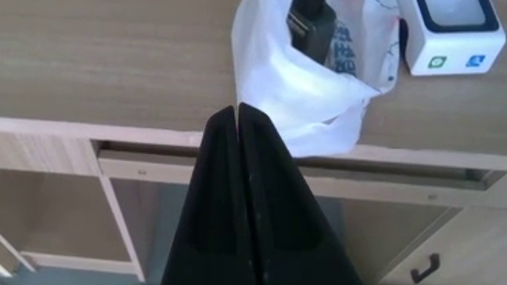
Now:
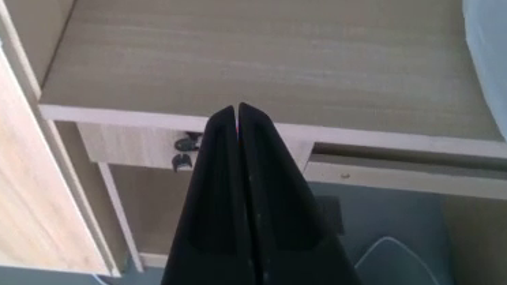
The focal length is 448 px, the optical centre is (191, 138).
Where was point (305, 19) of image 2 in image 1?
[95, 18]
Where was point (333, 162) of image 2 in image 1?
[124, 159]
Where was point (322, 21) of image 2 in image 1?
[111, 19]
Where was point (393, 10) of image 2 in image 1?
[186, 7]
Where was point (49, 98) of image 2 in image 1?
out of view
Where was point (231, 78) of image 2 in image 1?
[0, 76]
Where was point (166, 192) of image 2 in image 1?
[57, 192]
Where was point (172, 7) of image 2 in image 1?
out of view
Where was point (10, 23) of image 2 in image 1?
out of view
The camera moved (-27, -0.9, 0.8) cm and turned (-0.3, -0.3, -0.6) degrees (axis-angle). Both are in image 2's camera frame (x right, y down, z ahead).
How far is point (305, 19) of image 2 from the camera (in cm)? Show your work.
Same point in image 1: (95, 18)
Lens distortion: small
Without the rotation = (95, 18) rotated by (0.3, 0.3, 0.6) degrees = (99, 15)
Shift in x = 99 − 305 = -206 px
Pixels from centre = 99 − 191 = -92 px
Depth = (focal length × move right − pixels from centre × move ahead) / shift = (448 × (-27) − (-92) × 0.8) / (-206) = (-12096 − (-73.6)) / (-206) = -12022.4 / (-206) = 58.4 cm
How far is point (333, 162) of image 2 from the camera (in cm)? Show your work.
Same point in image 1: (124, 159)
Lens distortion: small
Without the rotation = (124, 159) rotated by (0.3, 0.3, 0.6) degrees = (126, 156)
Shift in x = 126 − 333 = -207 px
Pixels from centre = 126 − 191 = -65 px
Depth = (focal length × move right − pixels from centre × move ahead) / shift = (448 × (-27) − (-65) × 0.8) / (-207) = (-12096 − (-52)) / (-207) = -12044 / (-207) = 58.2 cm
